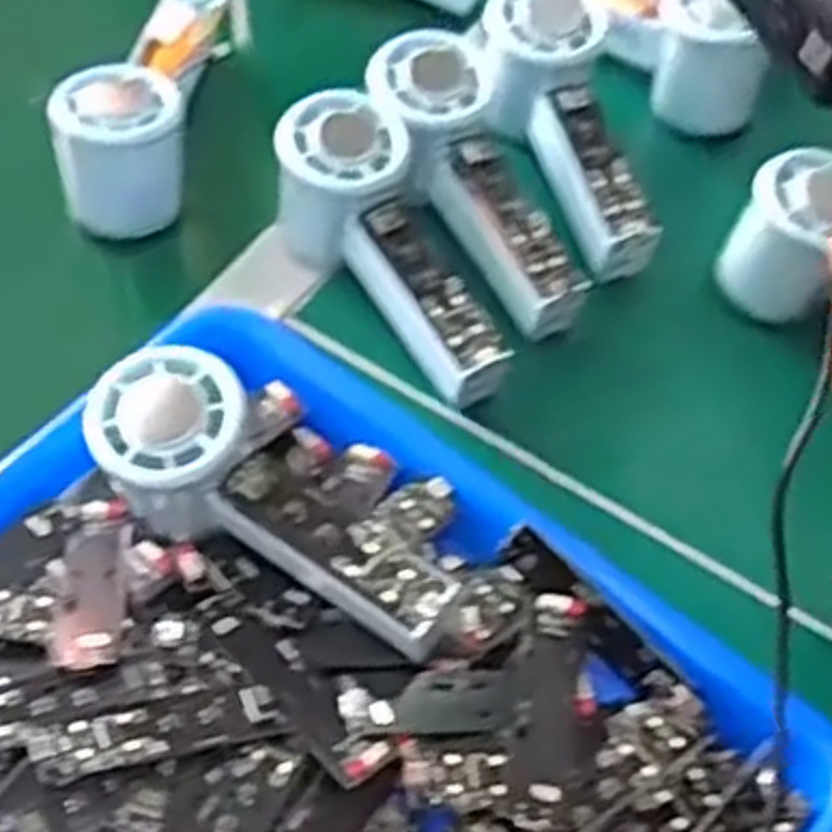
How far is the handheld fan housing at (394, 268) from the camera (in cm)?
57.1
